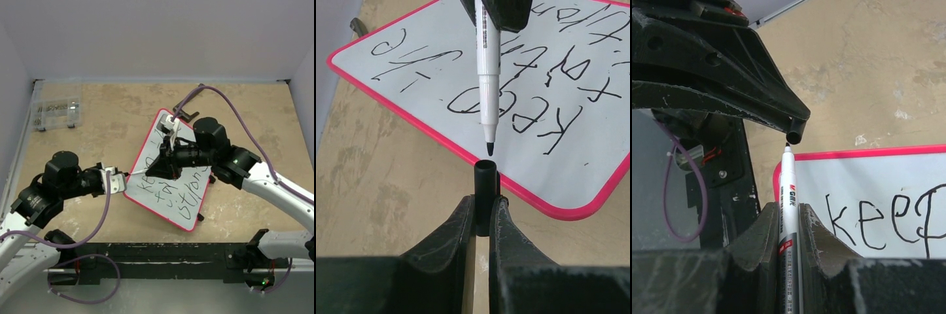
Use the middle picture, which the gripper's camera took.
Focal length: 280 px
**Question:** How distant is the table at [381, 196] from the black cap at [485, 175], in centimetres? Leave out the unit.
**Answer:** 40.7

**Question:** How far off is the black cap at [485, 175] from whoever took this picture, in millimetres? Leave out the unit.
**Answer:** 132

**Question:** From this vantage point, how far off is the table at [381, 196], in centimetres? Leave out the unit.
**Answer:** 48.4

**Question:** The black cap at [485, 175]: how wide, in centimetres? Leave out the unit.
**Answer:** 1.0

